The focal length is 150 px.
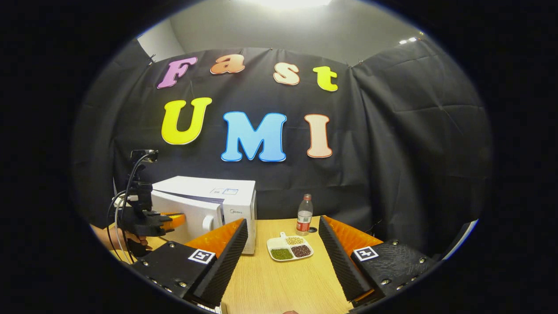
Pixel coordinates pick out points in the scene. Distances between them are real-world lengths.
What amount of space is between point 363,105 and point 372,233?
3.395ft

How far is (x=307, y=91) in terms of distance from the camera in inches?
32.59

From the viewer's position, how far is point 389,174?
0.645m

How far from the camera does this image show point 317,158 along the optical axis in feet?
2.606

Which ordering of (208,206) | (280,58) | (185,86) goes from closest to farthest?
1. (208,206)
2. (185,86)
3. (280,58)

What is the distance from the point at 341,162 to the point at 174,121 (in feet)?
3.418

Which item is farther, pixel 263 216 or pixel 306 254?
pixel 263 216

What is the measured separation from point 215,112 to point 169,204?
596mm

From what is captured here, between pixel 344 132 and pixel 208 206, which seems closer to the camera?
pixel 208 206

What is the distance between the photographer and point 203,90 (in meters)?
0.683

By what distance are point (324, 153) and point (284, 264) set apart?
2.241ft

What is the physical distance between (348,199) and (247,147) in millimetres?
718

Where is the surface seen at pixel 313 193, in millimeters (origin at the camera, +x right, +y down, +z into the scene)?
(199, 236, 769)

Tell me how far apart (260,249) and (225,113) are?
747mm

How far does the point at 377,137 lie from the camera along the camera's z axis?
2.467 feet

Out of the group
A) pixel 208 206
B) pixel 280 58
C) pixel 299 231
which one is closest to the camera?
pixel 208 206

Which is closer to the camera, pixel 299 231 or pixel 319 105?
pixel 299 231

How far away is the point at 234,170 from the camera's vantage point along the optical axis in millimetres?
699

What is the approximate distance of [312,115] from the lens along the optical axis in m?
0.817

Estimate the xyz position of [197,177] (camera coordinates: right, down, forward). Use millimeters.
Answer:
(-430, 117, 652)

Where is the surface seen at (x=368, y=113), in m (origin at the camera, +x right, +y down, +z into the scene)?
(0.632, -0.351, 0.814)

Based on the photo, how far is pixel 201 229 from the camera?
286mm

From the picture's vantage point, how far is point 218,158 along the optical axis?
68.6cm
